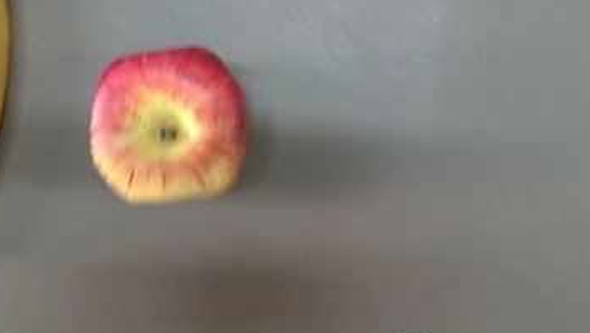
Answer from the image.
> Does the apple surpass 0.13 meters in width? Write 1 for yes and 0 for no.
0
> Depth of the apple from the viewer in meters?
0.258
